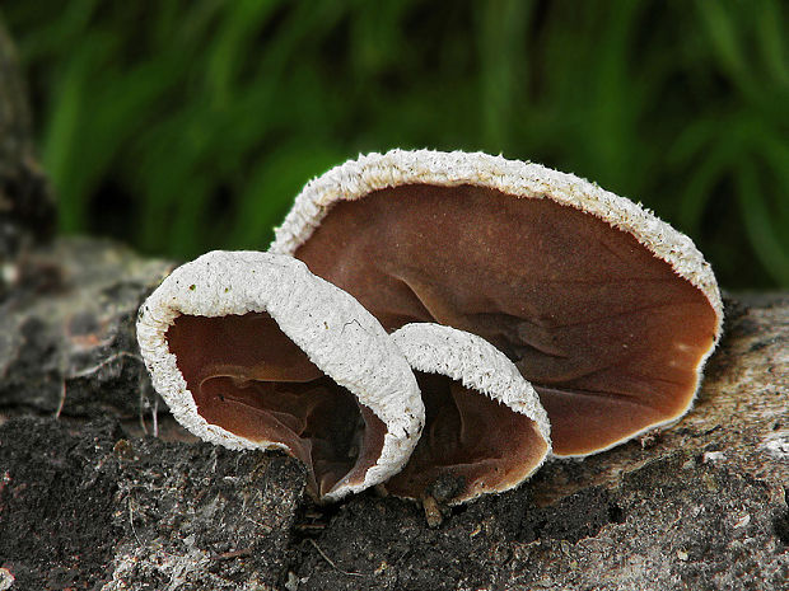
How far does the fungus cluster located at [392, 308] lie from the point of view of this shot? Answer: 0.19 metres
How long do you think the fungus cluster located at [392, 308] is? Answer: 0.08 metres
